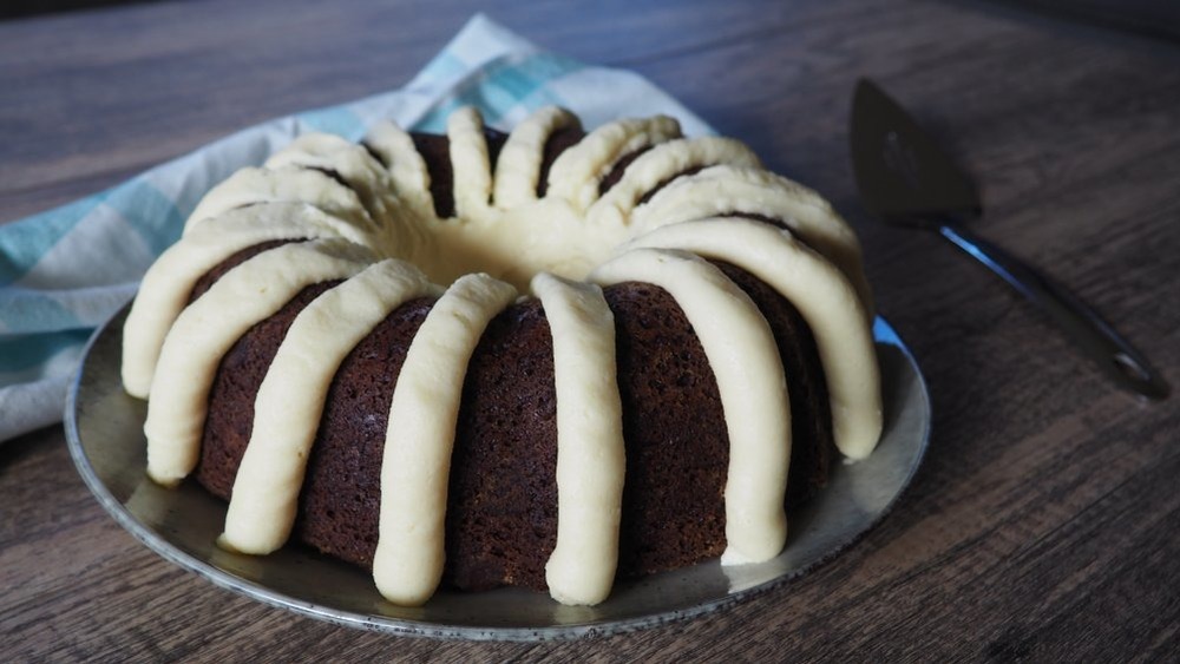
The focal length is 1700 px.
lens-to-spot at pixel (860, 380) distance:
22.0 in
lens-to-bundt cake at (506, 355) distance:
20.3 in
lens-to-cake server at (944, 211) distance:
30.5 in
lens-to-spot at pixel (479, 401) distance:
20.1 in
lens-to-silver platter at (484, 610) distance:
19.7 in
